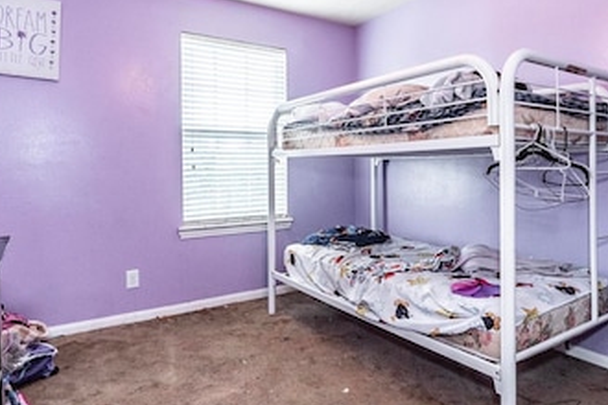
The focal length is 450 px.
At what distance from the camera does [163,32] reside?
10.1 ft

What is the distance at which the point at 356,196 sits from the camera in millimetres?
3984

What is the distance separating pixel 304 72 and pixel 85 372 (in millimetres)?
2571

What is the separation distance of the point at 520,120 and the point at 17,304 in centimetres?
286

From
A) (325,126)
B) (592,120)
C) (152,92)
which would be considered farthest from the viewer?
(152,92)

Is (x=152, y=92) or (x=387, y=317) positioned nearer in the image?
(x=387, y=317)

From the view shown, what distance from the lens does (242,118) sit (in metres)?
3.46

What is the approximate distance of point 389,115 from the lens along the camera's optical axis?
2101mm

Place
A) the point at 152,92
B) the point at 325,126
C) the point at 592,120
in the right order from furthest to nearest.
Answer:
the point at 152,92 > the point at 325,126 > the point at 592,120

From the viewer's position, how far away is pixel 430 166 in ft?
10.6

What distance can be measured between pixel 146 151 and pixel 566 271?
8.63ft

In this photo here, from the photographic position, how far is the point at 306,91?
369 cm

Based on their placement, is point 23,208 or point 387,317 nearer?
point 387,317

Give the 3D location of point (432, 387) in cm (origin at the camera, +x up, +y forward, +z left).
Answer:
(-85, 214, -60)

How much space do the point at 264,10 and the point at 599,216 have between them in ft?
8.82

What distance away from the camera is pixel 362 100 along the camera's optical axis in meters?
2.31

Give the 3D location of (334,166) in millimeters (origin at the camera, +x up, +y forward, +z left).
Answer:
(328, 3884, -276)

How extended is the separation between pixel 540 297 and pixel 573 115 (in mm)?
793

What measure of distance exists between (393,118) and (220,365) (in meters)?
1.55

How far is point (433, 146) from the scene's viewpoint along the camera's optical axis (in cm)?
185

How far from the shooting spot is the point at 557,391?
2.06 meters

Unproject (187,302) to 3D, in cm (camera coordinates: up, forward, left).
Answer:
(-69, 329, 81)

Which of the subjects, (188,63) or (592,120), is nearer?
(592,120)
